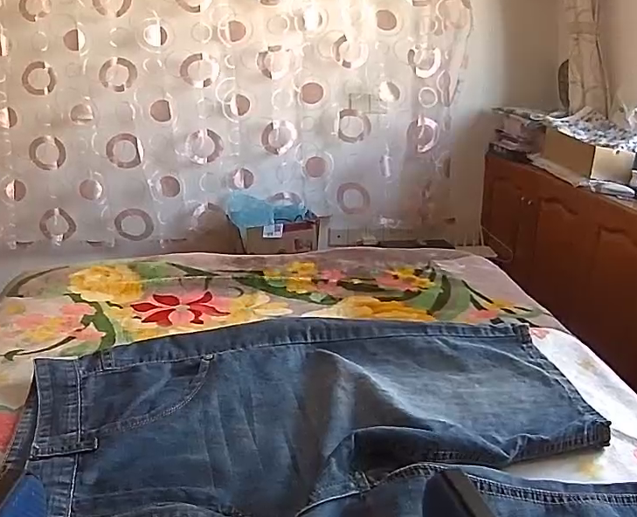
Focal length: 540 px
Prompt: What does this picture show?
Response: A pair of blue jeans lies spread out on a bed with a floral cover, in a room with a patterned sheer curtain and a wooden cabinet.

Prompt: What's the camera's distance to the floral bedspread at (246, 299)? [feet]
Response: 4.4 feet

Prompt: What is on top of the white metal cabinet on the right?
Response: The cabinet is brown wood, with a box and papers on top.

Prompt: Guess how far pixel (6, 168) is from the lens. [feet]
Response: 6.4 feet

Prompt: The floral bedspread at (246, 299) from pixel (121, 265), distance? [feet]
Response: 1.3 feet

